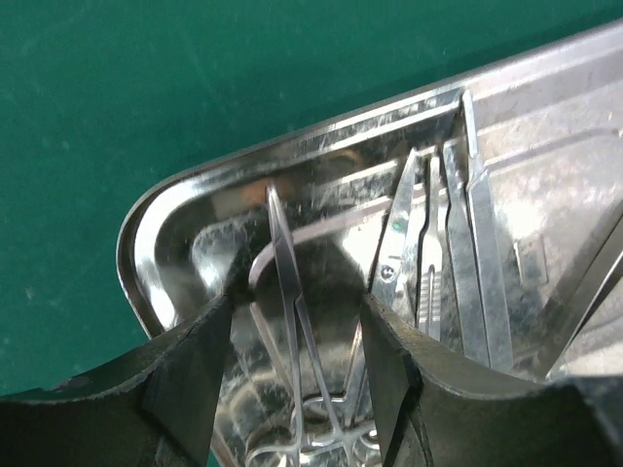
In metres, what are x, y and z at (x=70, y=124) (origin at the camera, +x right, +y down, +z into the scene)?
(-0.084, -0.038, 0.127)

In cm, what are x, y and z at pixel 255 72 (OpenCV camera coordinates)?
(-2.1, -5.6, 12.8)

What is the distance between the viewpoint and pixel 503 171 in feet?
0.48

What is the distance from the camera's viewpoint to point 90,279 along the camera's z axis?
0.467 feet

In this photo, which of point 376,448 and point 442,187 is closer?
point 442,187

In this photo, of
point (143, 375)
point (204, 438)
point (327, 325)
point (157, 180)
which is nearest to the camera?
point (143, 375)

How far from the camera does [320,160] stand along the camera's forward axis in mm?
138

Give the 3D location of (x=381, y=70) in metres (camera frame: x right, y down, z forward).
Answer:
(0.022, -0.058, 0.132)

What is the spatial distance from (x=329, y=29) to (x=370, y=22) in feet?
0.05

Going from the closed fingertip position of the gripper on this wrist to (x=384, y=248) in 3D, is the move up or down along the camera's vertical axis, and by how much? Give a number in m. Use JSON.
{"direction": "up", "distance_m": 0.020}

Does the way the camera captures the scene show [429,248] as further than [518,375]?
No

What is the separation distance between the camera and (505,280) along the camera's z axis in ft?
0.52

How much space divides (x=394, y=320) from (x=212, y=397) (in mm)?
60

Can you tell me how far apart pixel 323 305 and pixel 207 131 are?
0.262 ft

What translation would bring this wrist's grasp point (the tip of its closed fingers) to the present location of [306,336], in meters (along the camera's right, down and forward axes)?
(0.003, 0.017, 0.010)

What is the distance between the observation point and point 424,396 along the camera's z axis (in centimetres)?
6.8

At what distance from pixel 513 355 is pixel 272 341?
10.9 cm

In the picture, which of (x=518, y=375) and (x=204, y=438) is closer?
(x=204, y=438)

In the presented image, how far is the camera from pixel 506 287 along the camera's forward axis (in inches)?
6.33

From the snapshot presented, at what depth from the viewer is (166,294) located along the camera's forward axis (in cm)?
14.5

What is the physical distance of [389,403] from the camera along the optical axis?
0.315ft

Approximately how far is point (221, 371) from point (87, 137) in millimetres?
92

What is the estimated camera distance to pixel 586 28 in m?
0.14

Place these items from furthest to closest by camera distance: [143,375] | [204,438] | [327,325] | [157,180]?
[327,325], [157,180], [204,438], [143,375]

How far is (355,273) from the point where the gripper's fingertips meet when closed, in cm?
2.5

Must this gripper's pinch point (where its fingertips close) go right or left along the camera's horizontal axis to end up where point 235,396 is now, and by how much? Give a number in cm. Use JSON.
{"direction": "left", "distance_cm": 2.8}

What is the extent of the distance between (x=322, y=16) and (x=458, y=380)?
11.8cm
